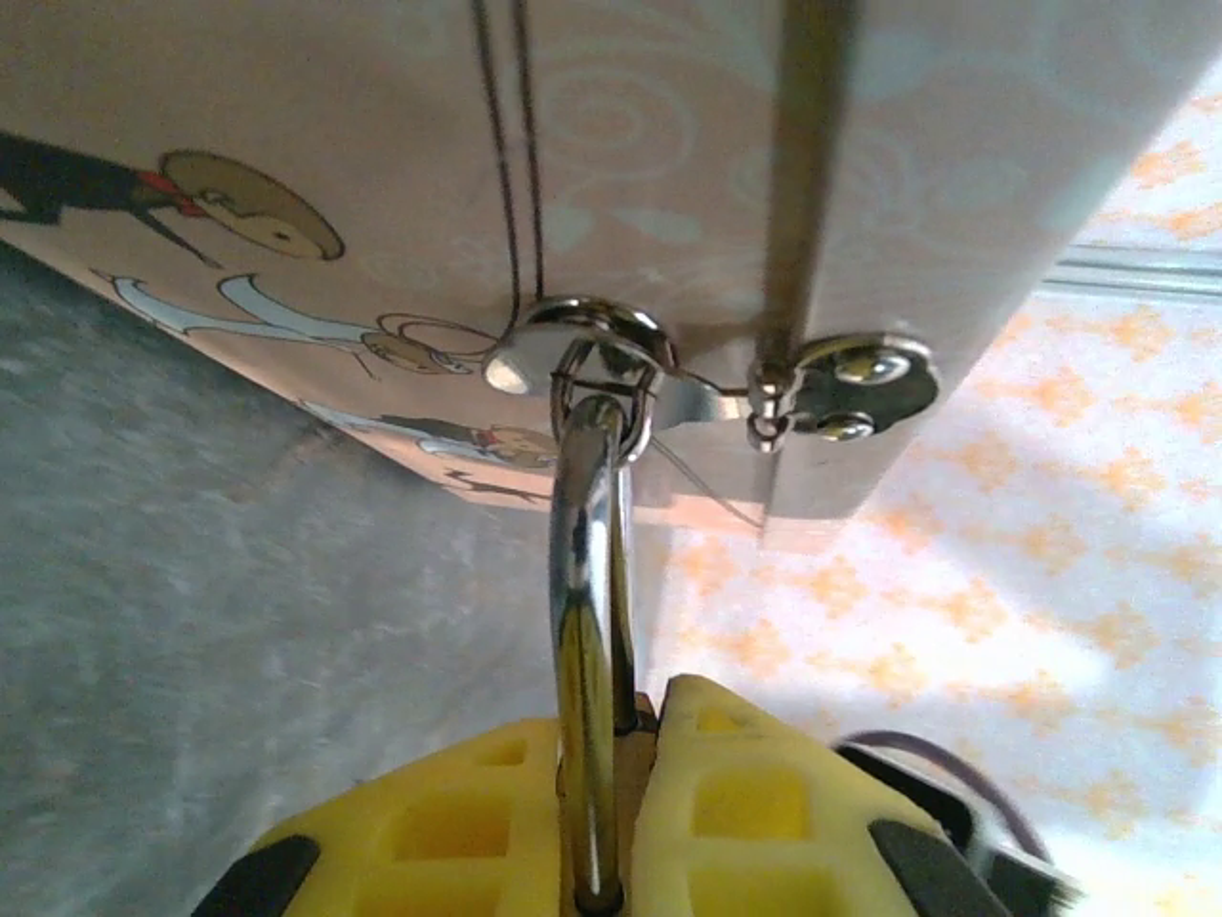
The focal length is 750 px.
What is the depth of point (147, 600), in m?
0.100
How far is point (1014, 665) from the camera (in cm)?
67.4
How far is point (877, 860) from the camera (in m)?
0.057
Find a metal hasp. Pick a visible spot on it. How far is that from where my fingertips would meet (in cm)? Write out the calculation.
Where the fingertips would meet: pixel (611, 738), depth ≈ 9.4 cm
Metal hasp: pixel (850, 386), depth ≈ 6.8 cm
Forward = object depth − fingertip depth = 6.8 − 9.4 = -2.6 cm
Right of the fingertips ≈ 2.1 cm
Down from the fingertips ≈ -4.1 cm
Straight-line distance = √(forward² + right² + down²) = √((-2.6)² + 2.1² + (-4.1)²) = 5.3 cm
